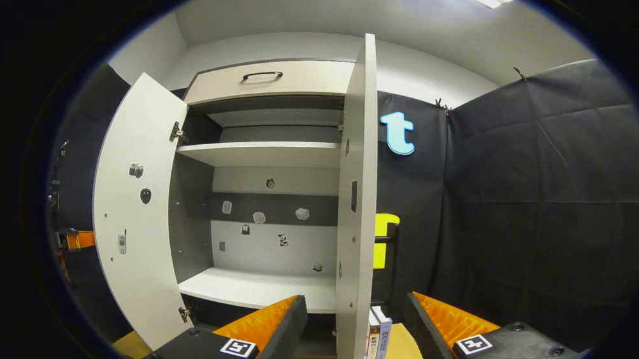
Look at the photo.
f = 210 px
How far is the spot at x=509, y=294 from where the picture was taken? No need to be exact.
Approximately 39 cm

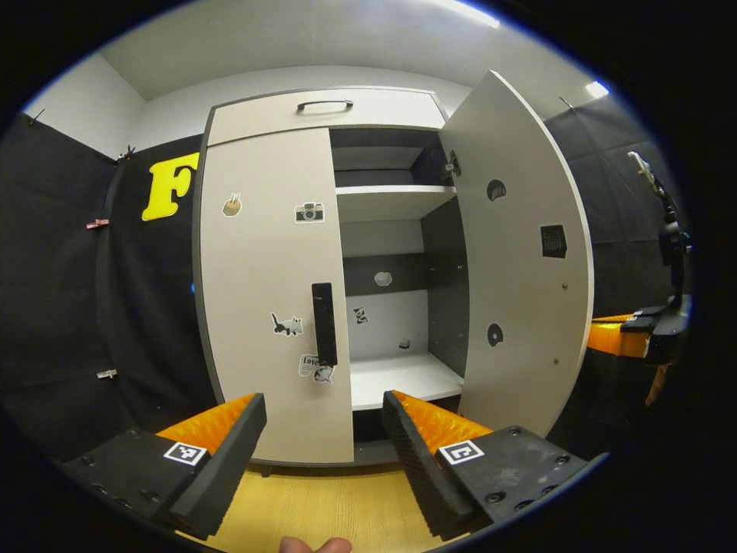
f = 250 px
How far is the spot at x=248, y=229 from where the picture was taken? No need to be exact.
Approximately 38 cm

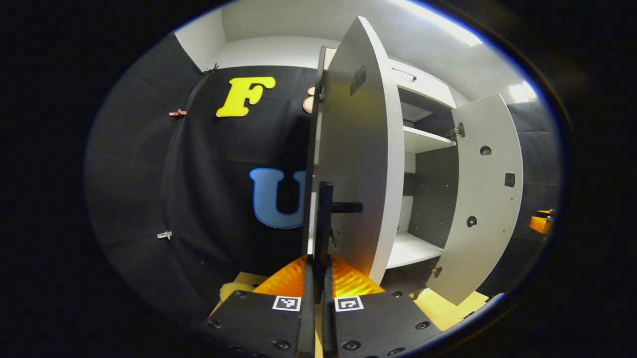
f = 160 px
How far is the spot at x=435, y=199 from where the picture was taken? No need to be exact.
Approximately 22 cm

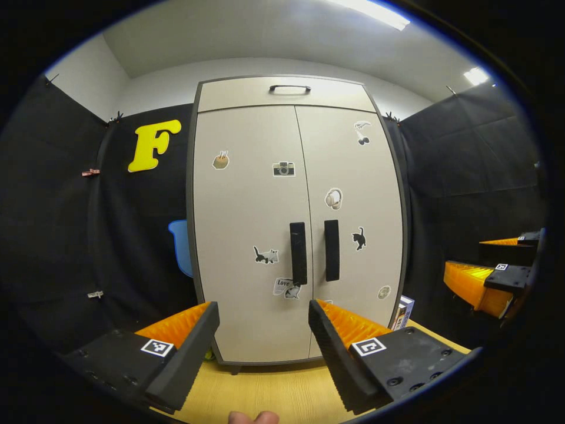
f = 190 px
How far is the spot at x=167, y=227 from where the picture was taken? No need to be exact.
Approximately 72 cm

